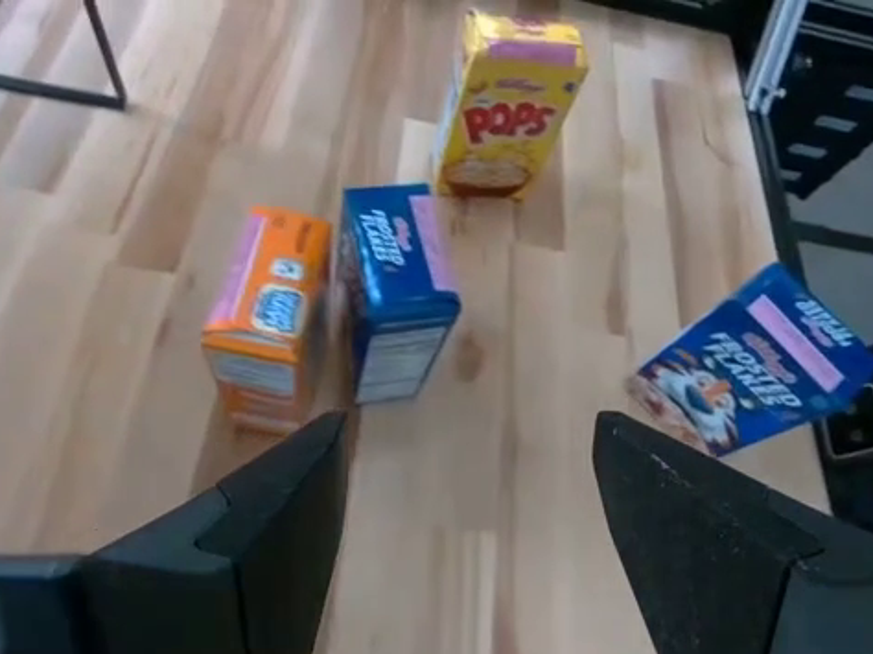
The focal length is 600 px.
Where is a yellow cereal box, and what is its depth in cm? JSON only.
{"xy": [522, 67], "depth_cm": 35.8}
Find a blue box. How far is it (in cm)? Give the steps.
Pixel: (767, 367)
Edges: (704, 320), (796, 425)
Size in pixels = √((796 − 704)² + (425 − 320)²) = 140 px
Physical size ≈ 7.2 cm
Distance = focal length × physical size / size in pixels = 600 × 7.2 / 140 = 30.9 cm
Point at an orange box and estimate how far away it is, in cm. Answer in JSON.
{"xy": [264, 332], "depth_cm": 24.4}
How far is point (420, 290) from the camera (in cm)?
26.7
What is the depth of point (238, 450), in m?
0.34
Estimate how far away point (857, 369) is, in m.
0.29
